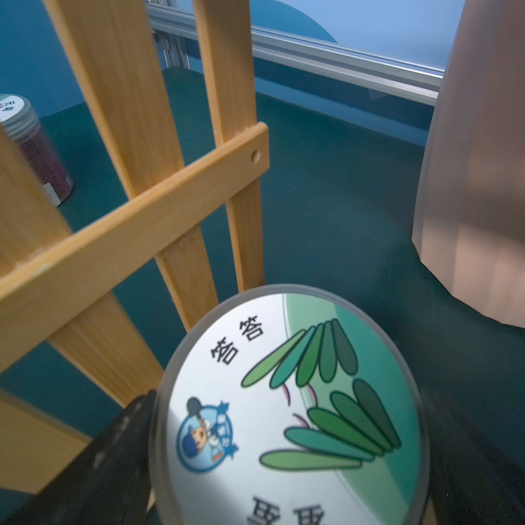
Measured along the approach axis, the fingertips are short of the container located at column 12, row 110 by 22 cm.
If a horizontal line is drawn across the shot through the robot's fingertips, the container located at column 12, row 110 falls above it.
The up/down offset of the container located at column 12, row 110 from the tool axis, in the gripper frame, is 7 cm up.
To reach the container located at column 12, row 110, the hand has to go left.
